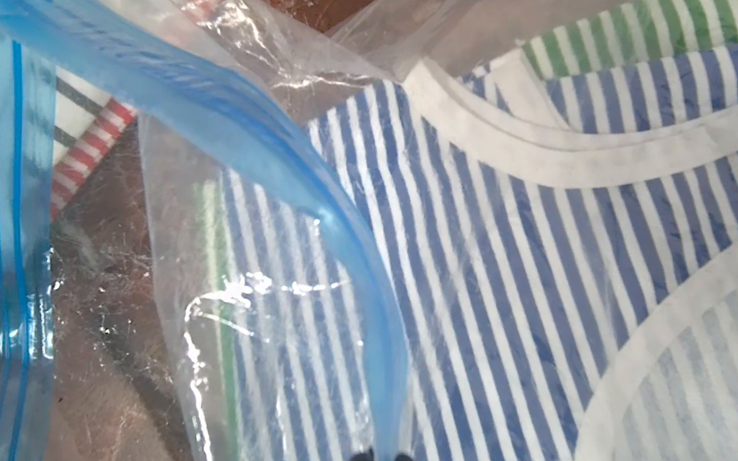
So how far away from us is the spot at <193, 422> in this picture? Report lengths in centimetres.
approx. 24.9 cm
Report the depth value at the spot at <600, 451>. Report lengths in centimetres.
approx. 20.7 cm
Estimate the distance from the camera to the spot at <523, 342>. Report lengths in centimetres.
approx. 21.5 cm
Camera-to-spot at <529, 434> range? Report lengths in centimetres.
approx. 21.2 cm
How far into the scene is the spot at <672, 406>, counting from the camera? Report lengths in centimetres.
approx. 20.3 cm
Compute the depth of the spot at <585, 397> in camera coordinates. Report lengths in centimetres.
approx. 20.9 cm
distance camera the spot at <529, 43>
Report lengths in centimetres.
approx. 22.7 cm
